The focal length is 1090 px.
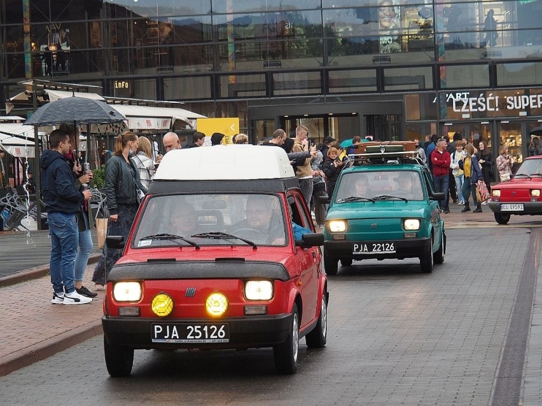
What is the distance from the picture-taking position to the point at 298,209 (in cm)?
940

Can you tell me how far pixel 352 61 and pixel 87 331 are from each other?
3443 centimetres

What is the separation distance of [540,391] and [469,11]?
37.6 m

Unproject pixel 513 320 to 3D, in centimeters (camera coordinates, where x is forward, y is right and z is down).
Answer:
(1065, 237, 115)

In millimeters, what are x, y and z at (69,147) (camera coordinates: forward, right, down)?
(12266, -2267, -623)

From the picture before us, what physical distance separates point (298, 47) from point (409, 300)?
32162 mm

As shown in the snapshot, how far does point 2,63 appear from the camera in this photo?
4550 cm

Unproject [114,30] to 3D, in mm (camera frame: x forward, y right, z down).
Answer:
(44812, -6451, -7119)

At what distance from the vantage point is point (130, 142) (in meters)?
13.4

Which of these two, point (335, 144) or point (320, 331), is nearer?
point (320, 331)

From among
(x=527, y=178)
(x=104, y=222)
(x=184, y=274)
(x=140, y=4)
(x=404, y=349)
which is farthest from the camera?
(x=140, y=4)

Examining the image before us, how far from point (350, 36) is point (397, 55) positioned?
2.04m

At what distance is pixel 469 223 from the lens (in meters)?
26.0

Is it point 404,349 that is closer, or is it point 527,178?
point 404,349

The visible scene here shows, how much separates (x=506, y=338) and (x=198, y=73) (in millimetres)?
35869

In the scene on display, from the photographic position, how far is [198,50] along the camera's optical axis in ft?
146

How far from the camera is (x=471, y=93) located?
142ft

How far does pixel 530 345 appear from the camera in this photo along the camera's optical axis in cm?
899

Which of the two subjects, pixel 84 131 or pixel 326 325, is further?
pixel 84 131

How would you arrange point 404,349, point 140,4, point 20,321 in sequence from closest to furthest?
1. point 404,349
2. point 20,321
3. point 140,4

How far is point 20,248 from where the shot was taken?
68.8ft

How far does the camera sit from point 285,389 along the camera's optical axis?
24.9 feet

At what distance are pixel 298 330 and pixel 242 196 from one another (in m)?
1.21
